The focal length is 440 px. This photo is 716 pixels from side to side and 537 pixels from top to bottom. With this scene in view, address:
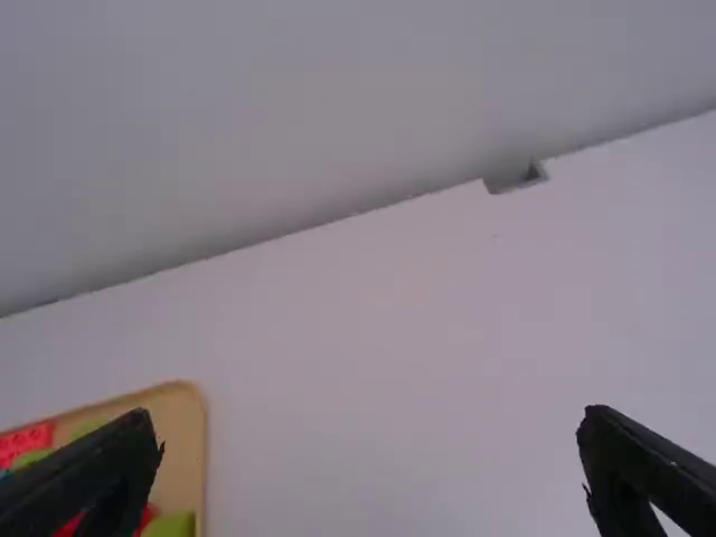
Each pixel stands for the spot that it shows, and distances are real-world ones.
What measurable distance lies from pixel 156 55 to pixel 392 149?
0.23 m

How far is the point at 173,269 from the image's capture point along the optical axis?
1.656 ft

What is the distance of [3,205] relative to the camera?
42.6 cm

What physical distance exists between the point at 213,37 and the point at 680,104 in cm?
50.5

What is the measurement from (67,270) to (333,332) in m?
0.34

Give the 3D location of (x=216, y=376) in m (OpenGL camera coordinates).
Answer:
(-0.141, -0.097, -0.407)

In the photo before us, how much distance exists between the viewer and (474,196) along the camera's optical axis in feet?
1.58

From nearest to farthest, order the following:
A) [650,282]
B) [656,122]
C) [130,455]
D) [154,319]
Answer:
[130,455] < [650,282] < [154,319] < [656,122]

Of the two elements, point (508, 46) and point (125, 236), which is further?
point (125, 236)

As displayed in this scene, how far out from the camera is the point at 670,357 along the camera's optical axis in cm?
33.6

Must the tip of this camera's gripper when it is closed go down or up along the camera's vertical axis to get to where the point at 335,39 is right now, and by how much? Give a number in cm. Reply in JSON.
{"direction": "up", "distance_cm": 23.4}

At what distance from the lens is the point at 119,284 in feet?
1.66

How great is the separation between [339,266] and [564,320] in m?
0.22

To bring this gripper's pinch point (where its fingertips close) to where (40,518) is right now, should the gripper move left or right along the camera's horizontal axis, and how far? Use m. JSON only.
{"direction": "left", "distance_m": 0.048}

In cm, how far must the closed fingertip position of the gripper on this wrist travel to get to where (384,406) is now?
27.5

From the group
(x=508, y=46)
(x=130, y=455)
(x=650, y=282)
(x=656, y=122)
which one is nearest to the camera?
(x=130, y=455)

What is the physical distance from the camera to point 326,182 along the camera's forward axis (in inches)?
19.13

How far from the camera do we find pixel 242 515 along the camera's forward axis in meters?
0.33

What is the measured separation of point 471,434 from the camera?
1.090 ft

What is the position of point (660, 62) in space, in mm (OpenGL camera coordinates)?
(306, 220, -451)

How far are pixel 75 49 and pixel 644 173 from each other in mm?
535

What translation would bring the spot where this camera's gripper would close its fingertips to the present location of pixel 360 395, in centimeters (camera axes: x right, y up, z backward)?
(-0.6, -6.9, -27.4)

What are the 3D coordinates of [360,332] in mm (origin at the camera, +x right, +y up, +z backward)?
(-6, -55, -405)

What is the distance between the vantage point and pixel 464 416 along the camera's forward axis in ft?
1.12

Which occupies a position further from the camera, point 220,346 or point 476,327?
point 220,346

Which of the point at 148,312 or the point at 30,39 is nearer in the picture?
the point at 30,39

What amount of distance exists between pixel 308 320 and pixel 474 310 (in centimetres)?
15.8
